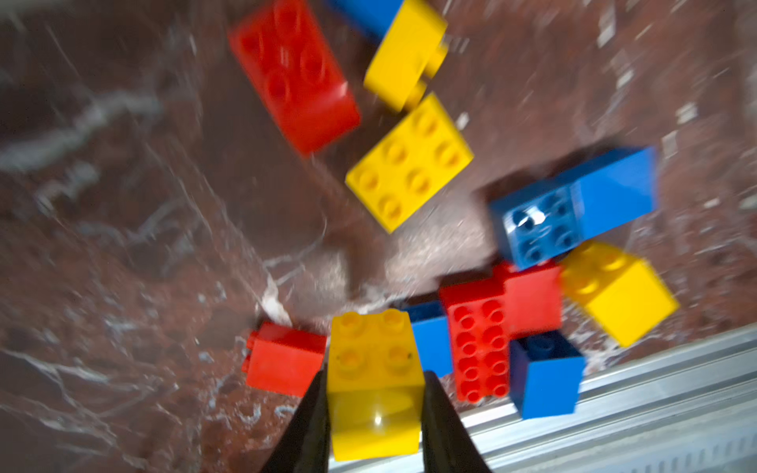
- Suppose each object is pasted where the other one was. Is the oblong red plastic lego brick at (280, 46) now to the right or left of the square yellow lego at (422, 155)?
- right
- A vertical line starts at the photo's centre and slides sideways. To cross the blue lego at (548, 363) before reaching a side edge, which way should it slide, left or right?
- right
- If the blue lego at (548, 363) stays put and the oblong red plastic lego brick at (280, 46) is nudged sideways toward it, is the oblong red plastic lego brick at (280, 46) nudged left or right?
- right
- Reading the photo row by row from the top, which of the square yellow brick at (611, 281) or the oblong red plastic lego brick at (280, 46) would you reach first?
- the oblong red plastic lego brick
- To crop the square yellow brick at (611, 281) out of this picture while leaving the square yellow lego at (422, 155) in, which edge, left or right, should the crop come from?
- right
